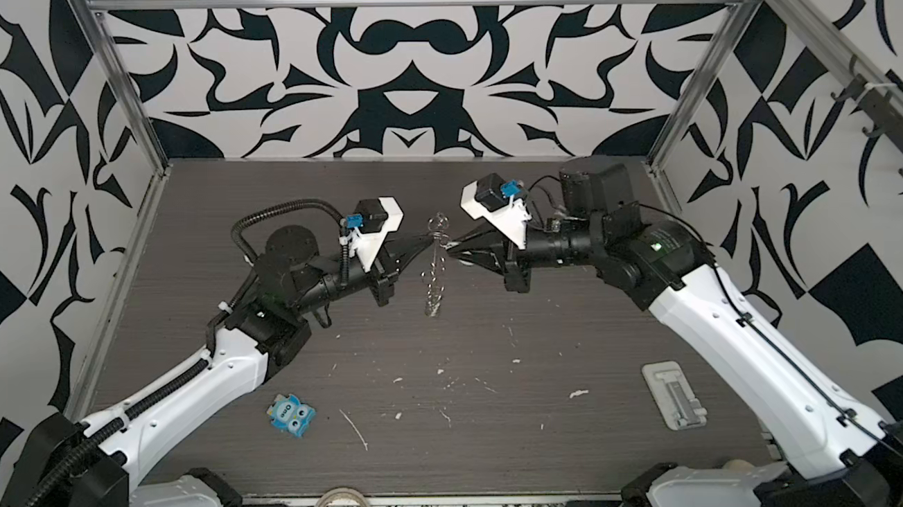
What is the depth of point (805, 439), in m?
0.419
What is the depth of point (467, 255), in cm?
67.1
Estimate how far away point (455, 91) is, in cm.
114.1
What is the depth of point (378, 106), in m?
1.161
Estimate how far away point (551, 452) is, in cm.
83.3
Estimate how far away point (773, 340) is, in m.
0.453
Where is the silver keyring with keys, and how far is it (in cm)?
(462, 318), 97.3 cm
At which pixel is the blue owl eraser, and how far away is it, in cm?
(289, 413), 85.0 cm
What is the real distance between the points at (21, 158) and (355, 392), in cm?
65.3
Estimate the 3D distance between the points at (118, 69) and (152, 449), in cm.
83.8
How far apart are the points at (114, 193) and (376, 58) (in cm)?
60.9
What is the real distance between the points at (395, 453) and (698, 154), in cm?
87.7
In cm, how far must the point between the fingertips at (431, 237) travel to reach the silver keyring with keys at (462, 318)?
33.0
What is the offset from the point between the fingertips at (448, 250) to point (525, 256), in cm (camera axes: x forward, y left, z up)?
-7.0, -8.1, -0.2
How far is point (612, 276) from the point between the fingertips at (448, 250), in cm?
21.3
